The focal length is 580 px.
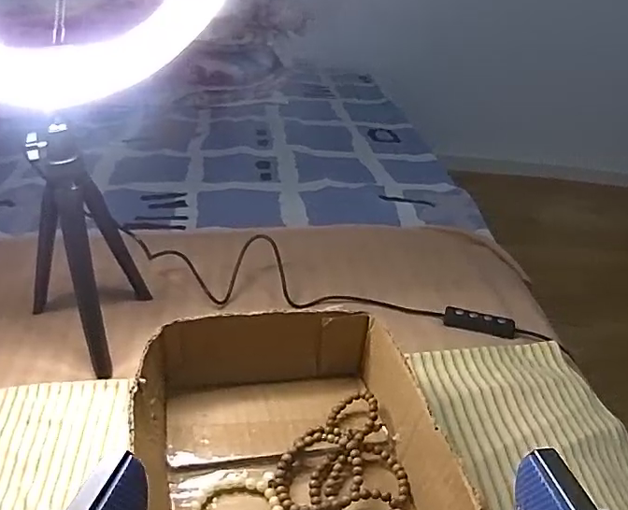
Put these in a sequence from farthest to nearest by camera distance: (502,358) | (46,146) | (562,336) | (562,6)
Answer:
(562,6)
(562,336)
(502,358)
(46,146)

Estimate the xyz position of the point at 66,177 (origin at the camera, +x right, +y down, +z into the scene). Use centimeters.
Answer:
(-19.4, -6.3, 42.1)

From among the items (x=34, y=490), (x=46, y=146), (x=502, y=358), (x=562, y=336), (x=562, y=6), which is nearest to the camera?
(x=34, y=490)

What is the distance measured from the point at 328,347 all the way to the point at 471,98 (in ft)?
4.962

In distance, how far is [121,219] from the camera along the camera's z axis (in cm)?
71.4

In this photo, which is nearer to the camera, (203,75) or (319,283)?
(319,283)

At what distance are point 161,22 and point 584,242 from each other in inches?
55.46

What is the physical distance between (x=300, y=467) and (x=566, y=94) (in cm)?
176.0

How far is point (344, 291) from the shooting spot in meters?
0.572

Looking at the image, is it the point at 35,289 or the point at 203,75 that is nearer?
the point at 35,289

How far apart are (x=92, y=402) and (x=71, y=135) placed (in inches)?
8.10

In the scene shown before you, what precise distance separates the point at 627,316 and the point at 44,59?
124.7 centimetres

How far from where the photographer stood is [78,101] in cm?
39.0

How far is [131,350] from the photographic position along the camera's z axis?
47.8 centimetres

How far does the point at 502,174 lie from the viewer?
1877 millimetres

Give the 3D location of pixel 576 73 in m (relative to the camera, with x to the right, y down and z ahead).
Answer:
(0.860, -0.619, 1.705)

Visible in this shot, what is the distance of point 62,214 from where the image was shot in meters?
0.425

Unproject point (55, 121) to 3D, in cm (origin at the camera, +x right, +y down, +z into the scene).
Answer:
(-19.9, -10.5, 40.5)

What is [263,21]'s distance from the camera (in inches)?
43.63

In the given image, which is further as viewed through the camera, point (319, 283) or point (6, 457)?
point (319, 283)

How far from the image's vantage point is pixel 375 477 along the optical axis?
1.181 ft

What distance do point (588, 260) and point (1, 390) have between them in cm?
138.9

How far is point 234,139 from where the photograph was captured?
100.4 cm
